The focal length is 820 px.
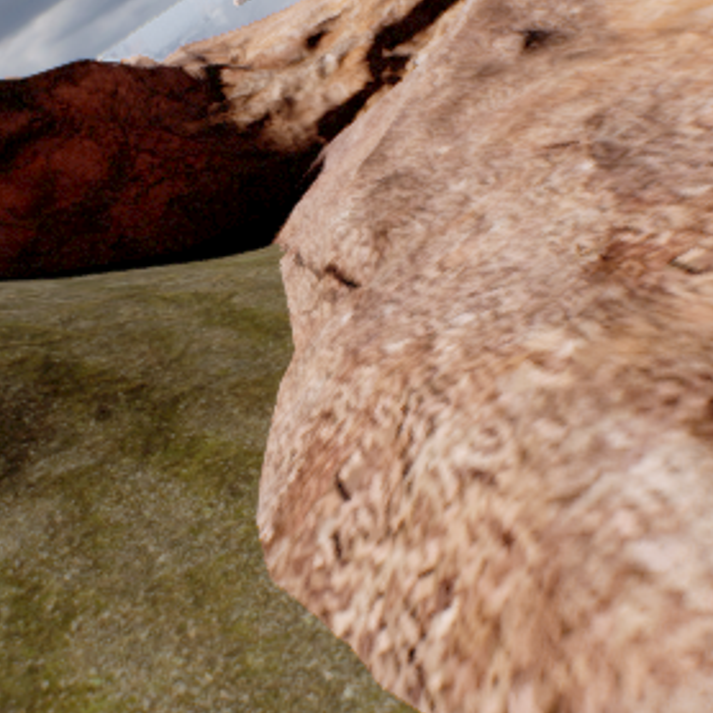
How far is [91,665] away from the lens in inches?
284

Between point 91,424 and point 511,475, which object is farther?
point 91,424

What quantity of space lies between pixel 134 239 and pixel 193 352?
47.4ft

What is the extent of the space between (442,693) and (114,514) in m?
5.01

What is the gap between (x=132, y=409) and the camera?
38.1ft

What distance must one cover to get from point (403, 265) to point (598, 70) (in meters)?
5.64

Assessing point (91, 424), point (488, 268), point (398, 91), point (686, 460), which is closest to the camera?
point (686, 460)

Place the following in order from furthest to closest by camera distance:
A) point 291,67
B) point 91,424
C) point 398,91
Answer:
point 291,67, point 398,91, point 91,424

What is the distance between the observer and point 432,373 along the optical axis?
313 inches

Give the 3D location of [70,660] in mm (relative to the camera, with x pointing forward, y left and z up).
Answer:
(7323, 2610, -2709)

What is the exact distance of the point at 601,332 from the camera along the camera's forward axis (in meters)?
6.99

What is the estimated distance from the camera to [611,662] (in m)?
5.00

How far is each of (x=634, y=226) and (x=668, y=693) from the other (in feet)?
17.4

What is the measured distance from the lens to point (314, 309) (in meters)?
13.1

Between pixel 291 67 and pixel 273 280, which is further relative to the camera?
pixel 291 67

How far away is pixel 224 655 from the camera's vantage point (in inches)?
276

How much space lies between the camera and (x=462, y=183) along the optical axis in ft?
42.2

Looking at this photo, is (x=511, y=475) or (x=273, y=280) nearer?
(x=511, y=475)

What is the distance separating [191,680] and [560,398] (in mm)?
3704

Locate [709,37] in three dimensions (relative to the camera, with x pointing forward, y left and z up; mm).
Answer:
(13096, -5260, 4936)

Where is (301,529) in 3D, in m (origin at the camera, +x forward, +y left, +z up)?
(8.04, 0.59, -1.63)

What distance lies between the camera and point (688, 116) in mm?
10872

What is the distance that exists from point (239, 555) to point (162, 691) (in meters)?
1.83
